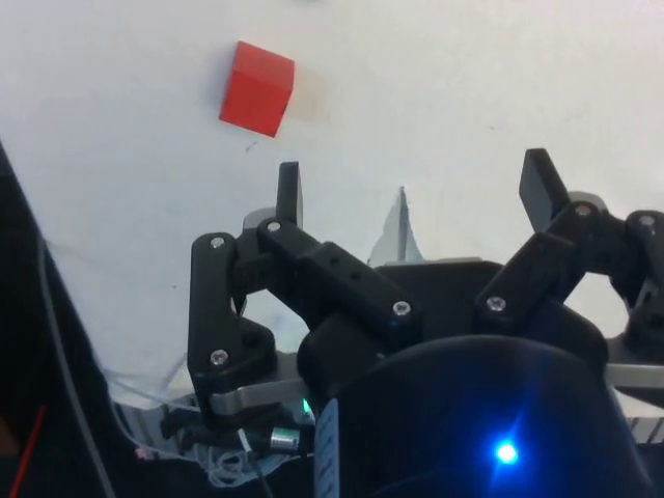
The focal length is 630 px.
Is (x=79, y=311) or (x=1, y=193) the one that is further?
(x=1, y=193)

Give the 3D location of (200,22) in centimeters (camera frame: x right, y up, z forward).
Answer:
(-10.9, 19.4, 52.0)

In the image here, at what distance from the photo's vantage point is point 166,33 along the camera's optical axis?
52.6cm

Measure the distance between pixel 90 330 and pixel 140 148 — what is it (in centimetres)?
28.6

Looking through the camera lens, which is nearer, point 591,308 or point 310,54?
point 310,54

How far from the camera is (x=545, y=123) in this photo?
0.586m

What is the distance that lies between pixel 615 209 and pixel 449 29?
273mm

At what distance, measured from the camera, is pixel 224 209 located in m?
0.652

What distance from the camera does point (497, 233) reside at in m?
0.676

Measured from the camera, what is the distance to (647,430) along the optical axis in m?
0.923

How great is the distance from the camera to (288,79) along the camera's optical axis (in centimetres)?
51.4

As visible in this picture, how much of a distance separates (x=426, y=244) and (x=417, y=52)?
21.9 cm

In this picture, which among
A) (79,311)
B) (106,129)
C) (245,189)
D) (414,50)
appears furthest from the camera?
(79,311)

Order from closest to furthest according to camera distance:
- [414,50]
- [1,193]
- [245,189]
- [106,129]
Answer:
[414,50] → [106,129] → [245,189] → [1,193]

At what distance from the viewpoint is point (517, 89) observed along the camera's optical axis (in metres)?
0.562

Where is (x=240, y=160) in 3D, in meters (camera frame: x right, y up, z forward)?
(-0.091, 0.097, 0.611)

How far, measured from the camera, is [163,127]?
58.6cm

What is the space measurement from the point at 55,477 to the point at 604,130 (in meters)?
0.952

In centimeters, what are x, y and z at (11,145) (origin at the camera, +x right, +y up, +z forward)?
(-30.3, 10.8, 59.9)

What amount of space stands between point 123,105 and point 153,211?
4.76 inches

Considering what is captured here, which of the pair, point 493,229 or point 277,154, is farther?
point 493,229

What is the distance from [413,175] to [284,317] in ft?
0.816

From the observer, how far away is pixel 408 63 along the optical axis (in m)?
0.545
